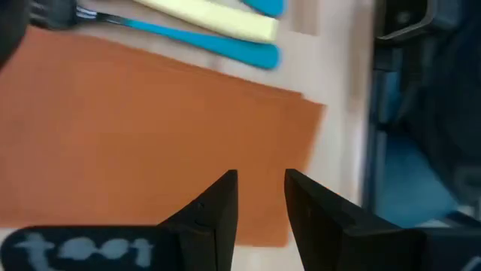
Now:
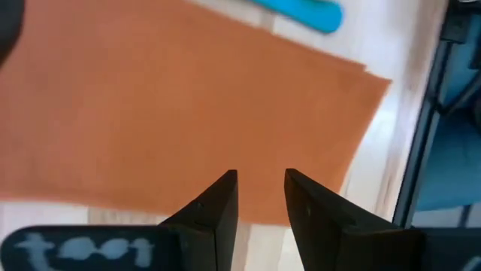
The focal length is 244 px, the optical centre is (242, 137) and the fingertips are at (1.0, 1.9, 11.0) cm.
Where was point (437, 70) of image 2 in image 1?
[374, 95]
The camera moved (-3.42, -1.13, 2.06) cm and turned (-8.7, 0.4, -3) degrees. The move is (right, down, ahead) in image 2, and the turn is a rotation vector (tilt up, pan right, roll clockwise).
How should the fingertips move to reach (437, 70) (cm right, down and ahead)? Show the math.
Match in image 1: (374, 95)
Lens distortion: small
Corrected for the turn = (374, 95) rotated by (8.7, -0.4, 3) degrees = (380, 63)
Disparity in x = 380 - 437 = -57 px
Pixels from centre = 380 - 242 = 138 px
Depth = (focal length * move right - pixels from centre * move ahead) / disparity = (244 * (-3.42) - 138 * 2.06) / (-57) = (-834.48 - 284.28) / (-57) = -1118.76 / (-57) = 19.6 cm
Right of the camera: about 15.9 cm
Down from the camera: about -5.5 cm
From the fingertips = (right, down, depth) - fingertips = (15.9, -5.5, 19.6) - (1.0, 1.9, 11.0) = (14.9, -7.4, 8.6) cm
Between the fingers? no
